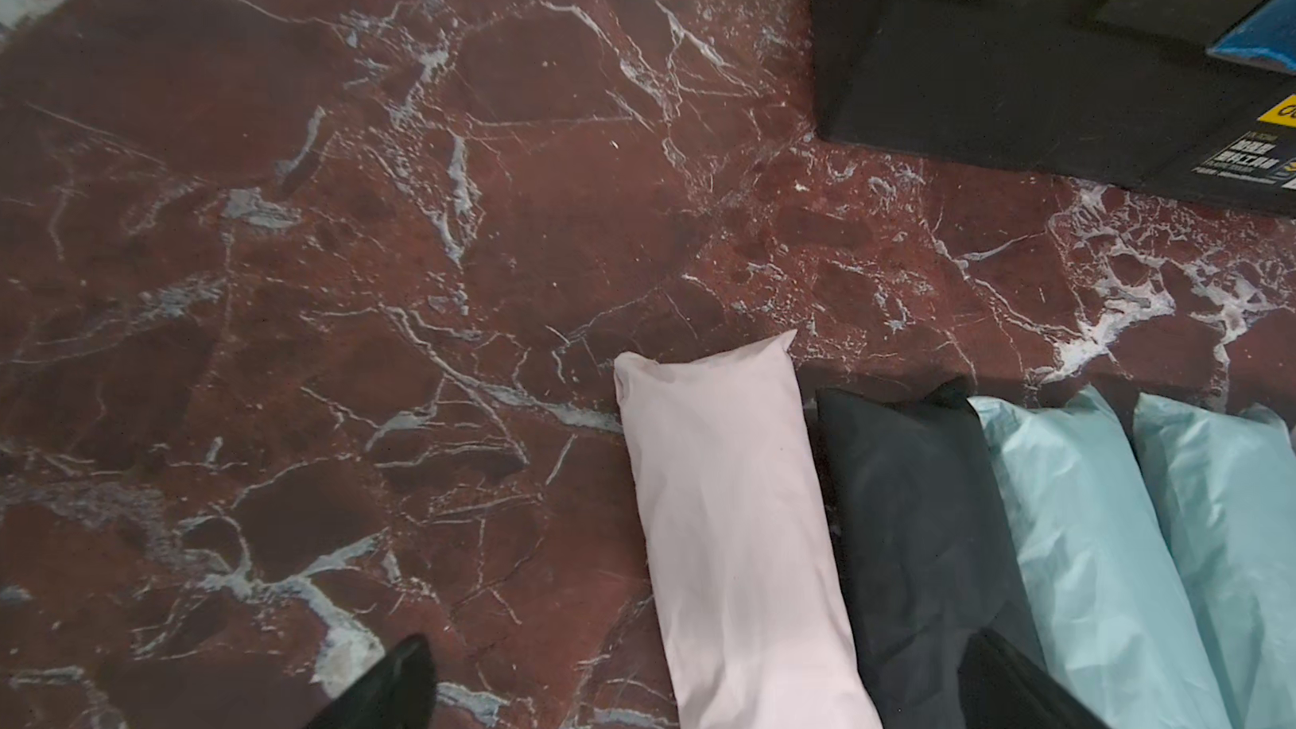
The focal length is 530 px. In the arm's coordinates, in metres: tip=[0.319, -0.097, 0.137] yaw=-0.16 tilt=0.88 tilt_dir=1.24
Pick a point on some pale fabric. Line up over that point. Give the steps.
Pale fabric: at (777, 715)
Spot straight below the gripper: (632, 617)
Error right in the image ≈ 0.043 m
Error up in the image ≈ -0.026 m
Image right, in the arm's axes = (cos(yaw), sin(yaw)) = (cos(-0.16), sin(-0.16)) = (0.987, -0.159)
Image up, in the arm's axes = (-sin(yaw), cos(yaw)) = (0.159, 0.987)
Move = error right * image right + error up * image up = 0.043 * (0.987, -0.159) + (-0.026) * (0.159, 0.987) = (0.038, -0.032) m
Target = tip + move = (0.319, -0.097) + (0.038, -0.032) = (0.357, -0.129) m
Distance to move = sqrt(0.038^2 + (-0.032)^2) = 0.050 m
Lined up to begin with (within 0.02 m)? 0.050 >= 0.02, so no
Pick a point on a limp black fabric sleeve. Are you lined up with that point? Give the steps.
Limp black fabric sleeve: at (931, 562)
Spot straight below the gripper: (632, 617)
Error right in the image ≈ 0.104 m
Error up in the image ≈ 0.018 m
Image right, in the arm's axes = (cos(yaw), sin(yaw)) = (cos(-0.16), sin(-0.16)) = (0.987, -0.159)
Image up, in the arm's axes = (-sin(yaw), cos(yaw)) = (0.159, 0.987)
Move = error right * image right + error up * image up = 0.104 * (0.987, -0.159) + 0.018 * (0.159, 0.987) = (0.106, 0.001) m
Target = tip + move = (0.319, -0.097) + (0.106, 0.001) = (0.425, -0.096) m
Distance to move = sqrt(0.106^2 + 0.001^2) = 0.106 m
Lined up (within 0.02 m)? 0.106 >= 0.02, so no
